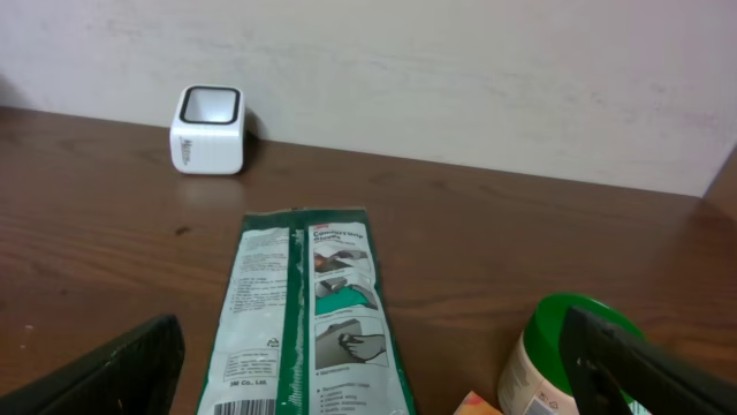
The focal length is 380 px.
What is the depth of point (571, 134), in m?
0.587
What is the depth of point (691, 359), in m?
0.322
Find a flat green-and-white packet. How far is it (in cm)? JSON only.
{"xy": [309, 323], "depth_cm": 27.8}
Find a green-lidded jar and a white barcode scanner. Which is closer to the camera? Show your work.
Green-lidded jar: pixel (544, 334), depth ≈ 21.7 cm
White barcode scanner: pixel (206, 130), depth ≈ 47.3 cm
Comparison: 21.7 < 47.3
Closer to the camera: green-lidded jar
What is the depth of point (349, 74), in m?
0.563
